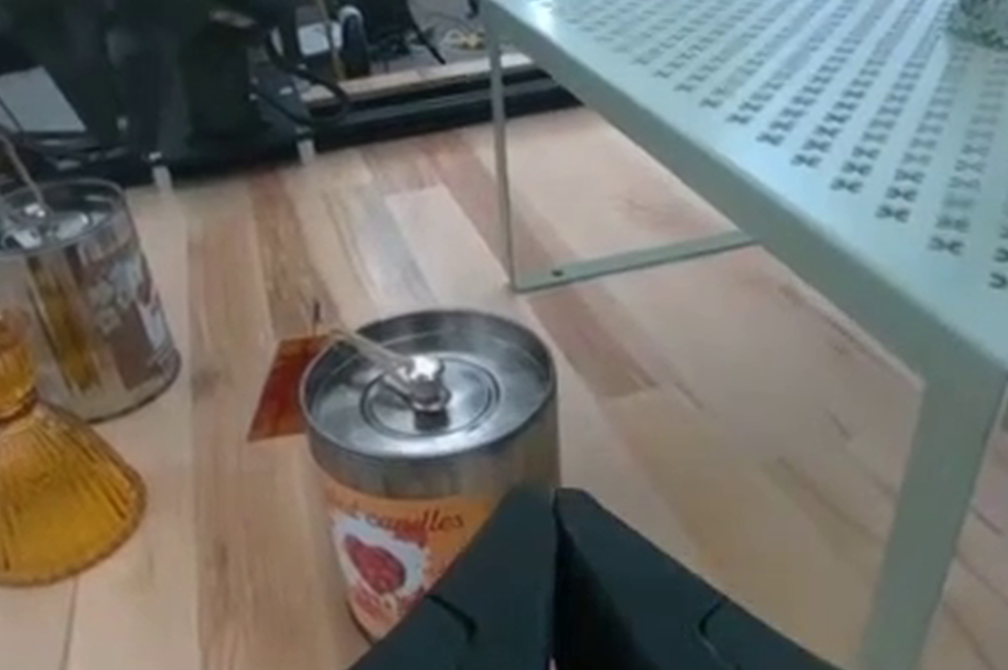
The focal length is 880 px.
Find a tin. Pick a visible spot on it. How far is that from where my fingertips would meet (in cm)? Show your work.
Where the fingertips would meet: pixel (555, 526), depth ≈ 10.9 cm
Tin: pixel (422, 459), depth ≈ 22.7 cm
Ahead = object depth - fingertip depth = 22.7 - 10.9 = 11.8 cm
Right of the fingertips ≈ -2.3 cm
Down from the fingertips ≈ 0.3 cm
Straight-line distance = √(ahead² + right² + down²) = √(11.8² + (-2.3)² + 0.3²) = 12.0 cm
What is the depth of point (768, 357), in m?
0.401
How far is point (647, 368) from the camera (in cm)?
40.1
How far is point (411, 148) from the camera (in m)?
0.661
